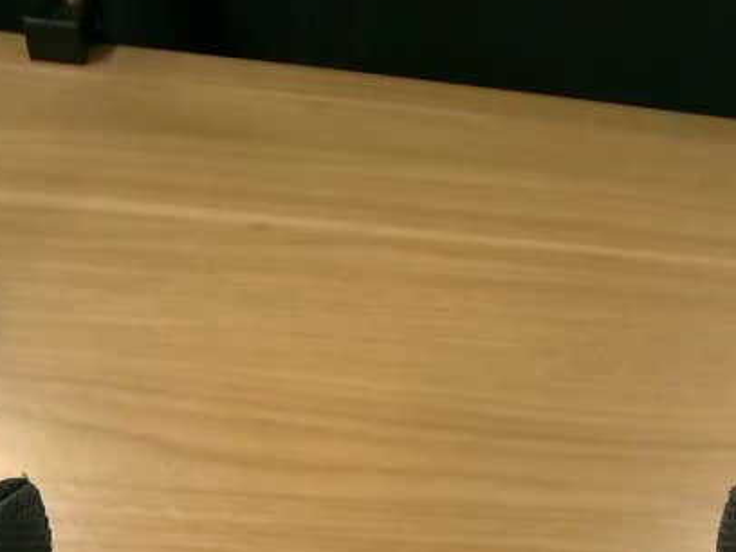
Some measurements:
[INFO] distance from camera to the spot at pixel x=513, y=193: 49.9 centimeters
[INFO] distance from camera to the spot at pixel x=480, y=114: 58.8 centimeters
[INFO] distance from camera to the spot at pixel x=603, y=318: 40.6 centimeters
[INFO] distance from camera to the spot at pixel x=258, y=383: 34.0 centimeters
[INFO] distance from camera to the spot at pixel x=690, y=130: 61.6 centimeters
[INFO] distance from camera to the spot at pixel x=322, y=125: 54.1 centimeters
